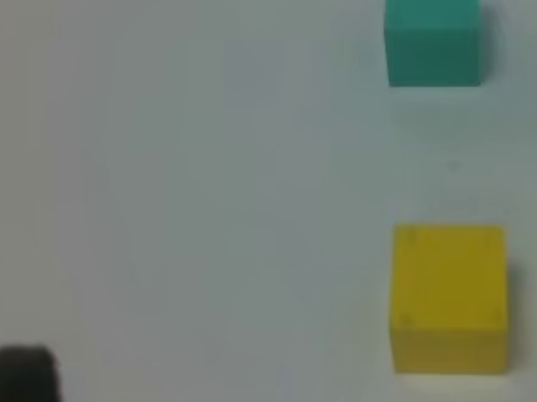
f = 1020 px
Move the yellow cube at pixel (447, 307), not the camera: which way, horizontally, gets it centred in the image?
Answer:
Left.
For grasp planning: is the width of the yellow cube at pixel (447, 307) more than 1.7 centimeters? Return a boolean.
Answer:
True
